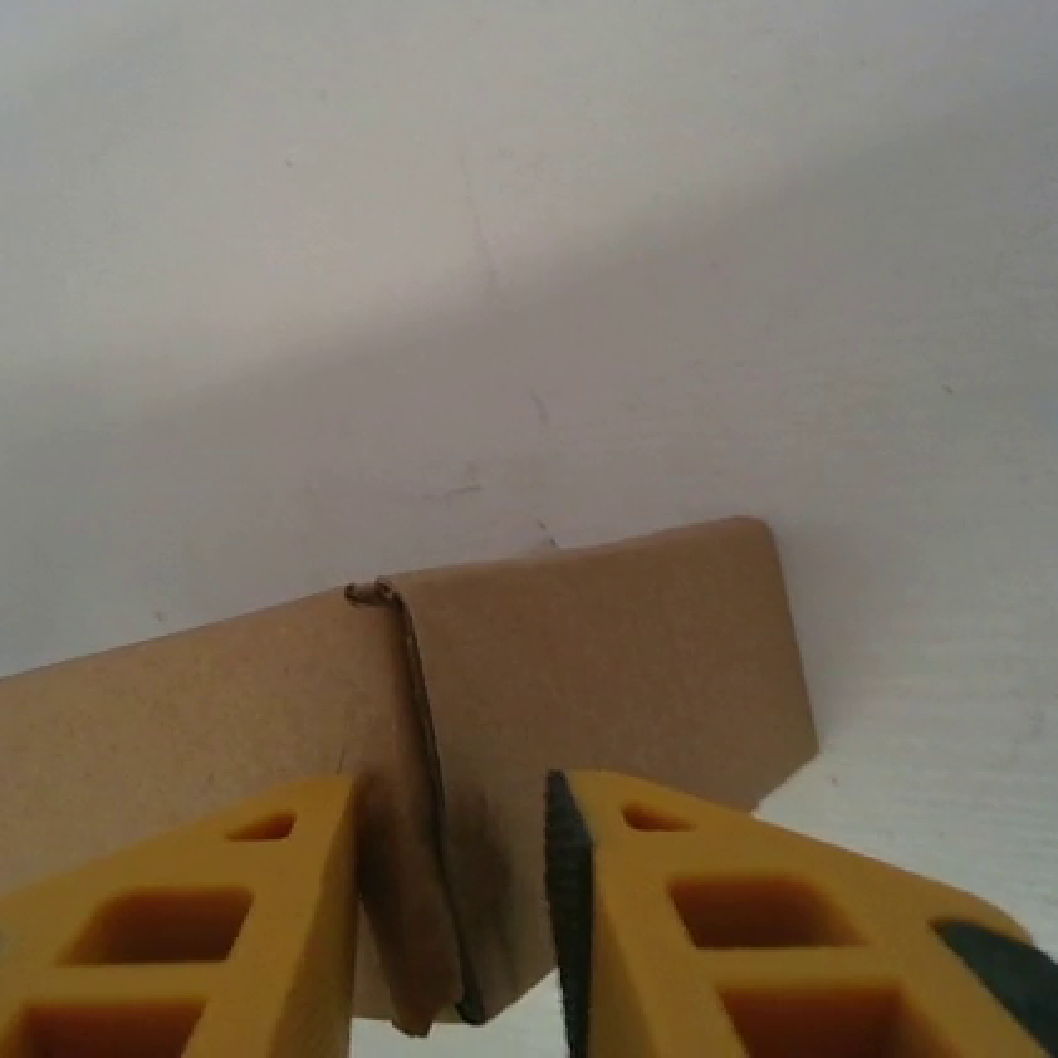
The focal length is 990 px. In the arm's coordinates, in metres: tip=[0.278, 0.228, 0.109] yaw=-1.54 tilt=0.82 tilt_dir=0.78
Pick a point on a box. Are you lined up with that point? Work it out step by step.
Box: at (614, 644)
Where the gripper would land, going straight down: (477, 826)
Error right in the image: about -0.001 m
Error up in the image: about 0.015 m
Image right, in the arm's axes = (cos(yaw), sin(yaw)) = (cos(-1.54), sin(-1.54)) = (0.031, -1.000)
Image up, in the arm's axes = (-sin(yaw), cos(yaw)) = (1.000, 0.031)
Move = error right * image right + error up * image up = -0.001 * (0.031, -1.000) + 0.015 * (1.000, 0.031) = (0.015, 0.001) m
New position = tip + move = (0.278, 0.228) + (0.015, 0.001) = (0.293, 0.229) m
Distance to move = sqrt(0.015^2 + 0.001^2) = 0.015 m
Lined up (within 0.02 m)? 0.015 < 0.02, so yes
